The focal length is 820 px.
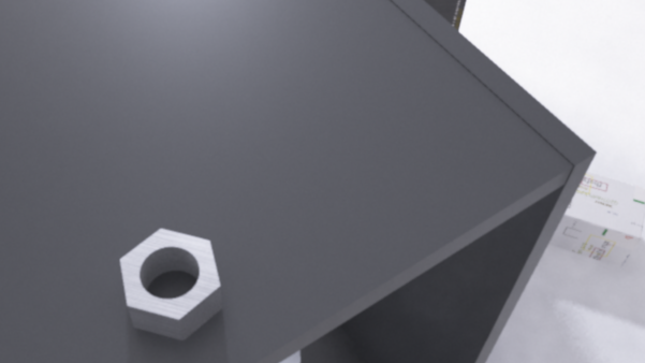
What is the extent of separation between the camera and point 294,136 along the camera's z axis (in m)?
0.27

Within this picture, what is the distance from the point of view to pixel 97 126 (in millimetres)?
270

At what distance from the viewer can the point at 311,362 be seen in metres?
0.52

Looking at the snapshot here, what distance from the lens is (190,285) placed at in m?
0.24

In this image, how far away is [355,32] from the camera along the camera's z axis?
301mm

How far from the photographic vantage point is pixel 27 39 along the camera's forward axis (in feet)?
0.96

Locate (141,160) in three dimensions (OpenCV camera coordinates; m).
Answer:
(-0.059, -0.007, 0.262)

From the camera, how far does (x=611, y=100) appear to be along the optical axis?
68.1 centimetres

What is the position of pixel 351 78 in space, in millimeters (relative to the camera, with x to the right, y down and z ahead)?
(10, -36, 288)

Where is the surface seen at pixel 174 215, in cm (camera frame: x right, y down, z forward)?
(-4.6, 1.0, 25.0)

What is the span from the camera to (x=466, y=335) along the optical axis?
391 millimetres

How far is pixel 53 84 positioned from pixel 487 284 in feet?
0.64

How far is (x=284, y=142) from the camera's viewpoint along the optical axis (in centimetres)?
27.0
